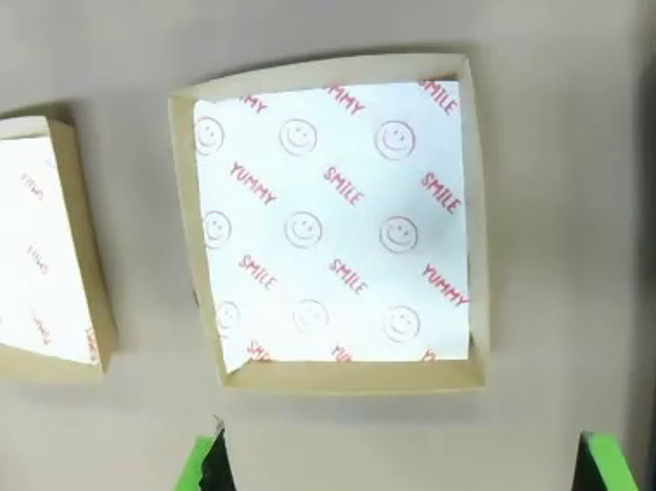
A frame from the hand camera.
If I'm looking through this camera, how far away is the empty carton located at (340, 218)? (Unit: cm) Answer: 28.8
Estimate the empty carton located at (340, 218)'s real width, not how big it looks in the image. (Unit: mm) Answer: 139
